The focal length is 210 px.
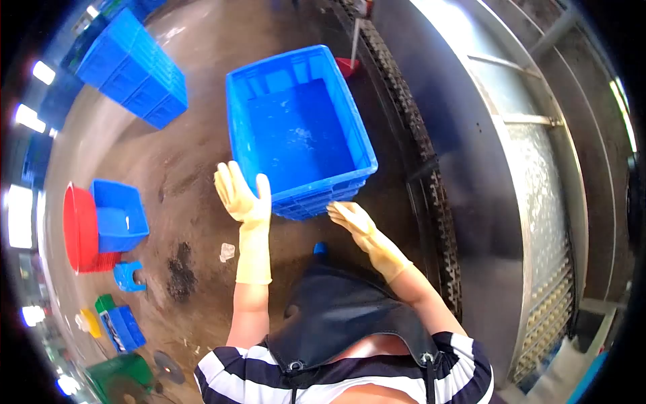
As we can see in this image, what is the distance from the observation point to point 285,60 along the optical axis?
1.922 feet

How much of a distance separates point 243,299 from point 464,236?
80.6 centimetres

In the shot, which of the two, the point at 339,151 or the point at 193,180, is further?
the point at 193,180

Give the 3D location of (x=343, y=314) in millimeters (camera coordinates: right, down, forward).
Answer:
(27, 161, 276)

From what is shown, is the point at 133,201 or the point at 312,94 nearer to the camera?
the point at 312,94

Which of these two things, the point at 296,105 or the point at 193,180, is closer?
the point at 296,105

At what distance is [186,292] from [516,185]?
214.9 centimetres

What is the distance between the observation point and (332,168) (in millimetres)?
708

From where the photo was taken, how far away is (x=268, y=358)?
0.21 metres

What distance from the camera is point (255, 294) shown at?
417 mm

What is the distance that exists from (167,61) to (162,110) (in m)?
0.62

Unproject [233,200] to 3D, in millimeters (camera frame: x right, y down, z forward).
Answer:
(-205, -9, 437)

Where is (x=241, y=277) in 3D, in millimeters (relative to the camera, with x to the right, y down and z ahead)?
(-189, 166, 425)

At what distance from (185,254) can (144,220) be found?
69.8cm

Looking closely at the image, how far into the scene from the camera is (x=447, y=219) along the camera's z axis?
43.89 inches

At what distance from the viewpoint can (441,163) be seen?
0.82 metres

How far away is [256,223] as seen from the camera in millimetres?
448

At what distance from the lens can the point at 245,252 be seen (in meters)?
0.44

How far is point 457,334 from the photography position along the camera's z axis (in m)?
0.23

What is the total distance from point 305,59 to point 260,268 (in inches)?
27.44

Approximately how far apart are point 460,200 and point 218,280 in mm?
1634
